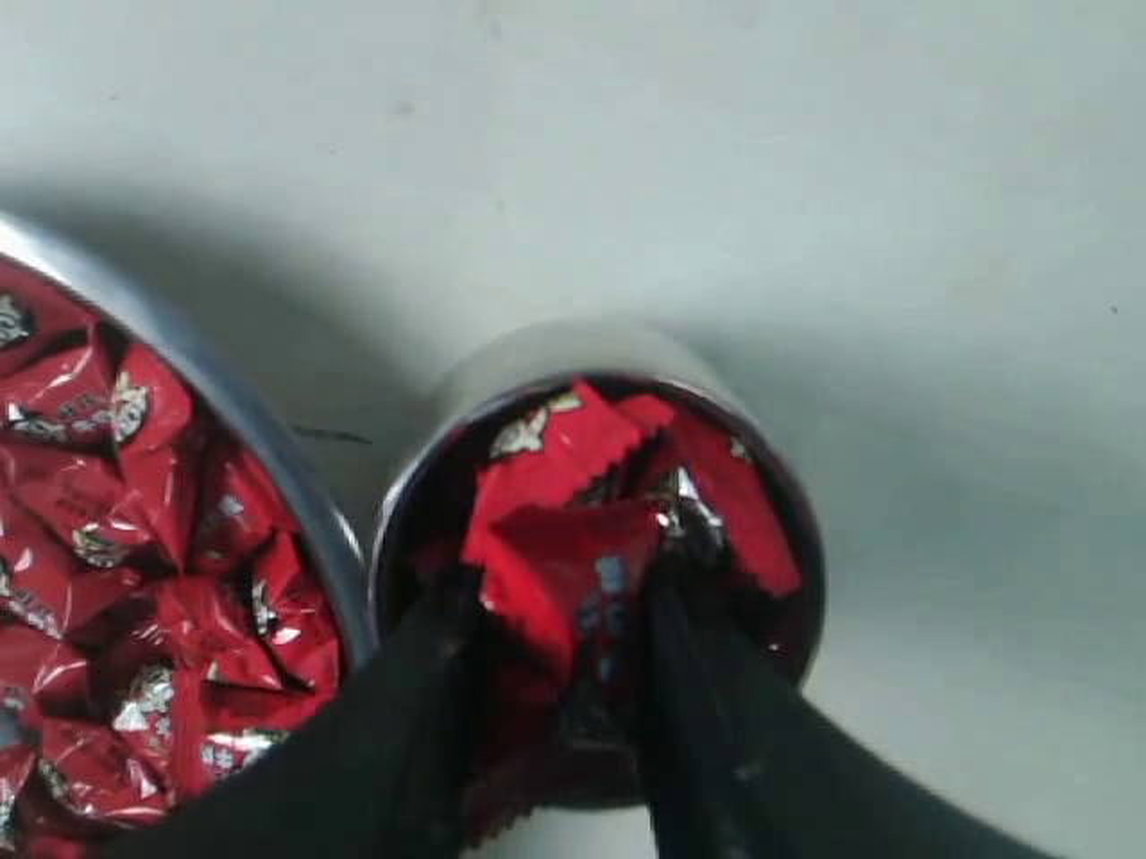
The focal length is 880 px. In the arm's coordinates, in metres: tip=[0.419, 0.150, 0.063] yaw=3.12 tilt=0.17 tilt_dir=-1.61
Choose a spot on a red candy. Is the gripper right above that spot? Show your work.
Red candy: pixel (58, 401)
Going straight down, the gripper lands at: (566, 626)
Gap right in the picture ≈ -0.100 m
Gap up in the picture ≈ 0.016 m
Picture right, in the arm's axes = (cos(yaw), sin(yaw)) = (cos(3.12), sin(3.12)) = (-1.000, 0.022)
Picture up, in the arm's axes = (-sin(yaw), cos(yaw)) = (-0.022, -1.000)
Move = gap right * picture right + gap up * picture up = -0.100 * (-1.000, 0.022) + 0.016 * (-0.022, -1.000) = (0.100, -0.018) m
Target = tip + move = (0.419, 0.150) + (0.100, -0.018) = (0.519, 0.132) m
Length of the move = sqrt(0.100^2 + (-0.018)^2) = 0.102 m
Lined up (within 0.02 m)? 0.102 >= 0.02, so no
